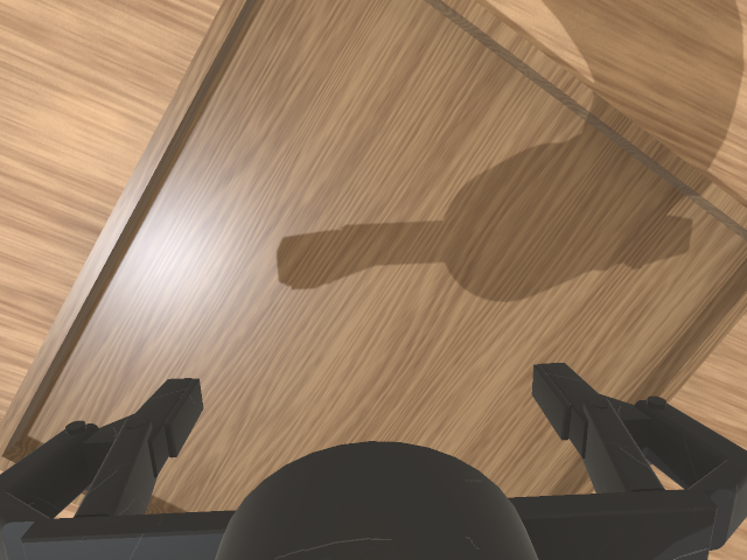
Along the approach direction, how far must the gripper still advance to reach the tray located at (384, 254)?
8.2cm
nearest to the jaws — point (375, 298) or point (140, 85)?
point (375, 298)
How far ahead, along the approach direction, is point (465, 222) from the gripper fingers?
8.3cm
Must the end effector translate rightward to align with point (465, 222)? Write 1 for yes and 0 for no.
1
